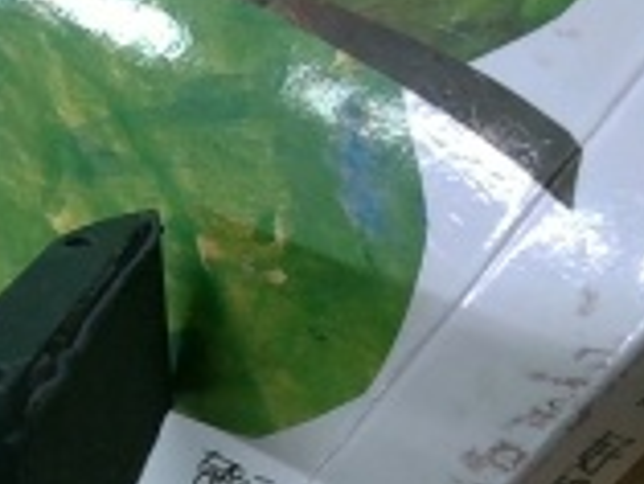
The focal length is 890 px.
Q1. Find the depth of the spot at pixel x=305, y=96. Tell me briefly.
A1. That's 9.1 centimeters.

Q2. Estimate how far from the lens the spot at pixel x=633, y=391 is. Tell me briefly.
A2. Approximately 7.8 centimeters.

Q3. i need the depth for the spot at pixel x=367, y=79
Tell me briefly.
A3. Approximately 8.7 centimeters.

Q4. The spot at pixel x=522, y=354 — depth? Tell me briefly.
A4. It's 7.9 centimeters away.

Q5. What's the z-distance of the spot at pixel x=121, y=404 from the camera? Tell me briefly.
A5. I'd estimate 8.1 centimeters.

Q6. From where this photo was taken, how far away is the spot at pixel x=84, y=285? Tell me briefly.
A6. 7.9 centimeters, roughly.

